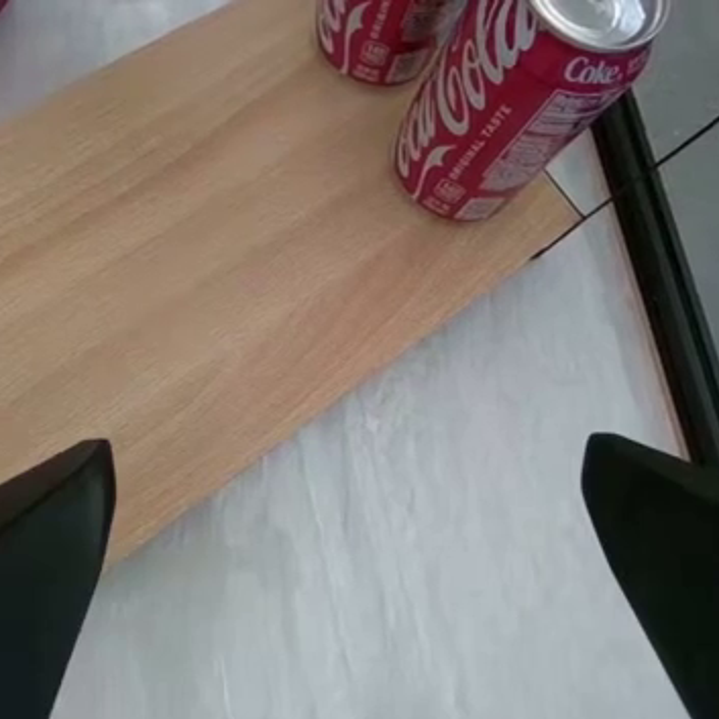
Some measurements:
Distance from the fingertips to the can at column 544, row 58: 182 mm.
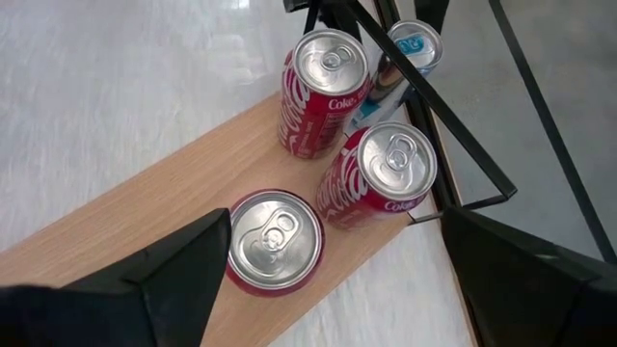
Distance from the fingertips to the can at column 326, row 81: 130 mm.
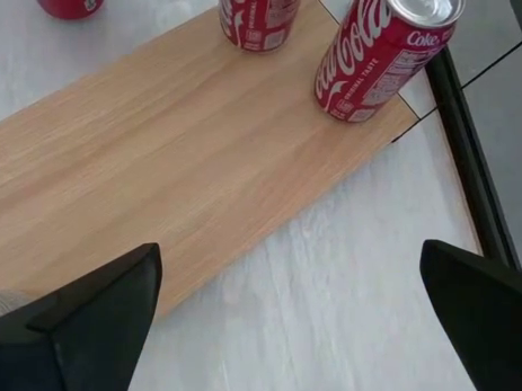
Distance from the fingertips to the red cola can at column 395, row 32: 183 mm.
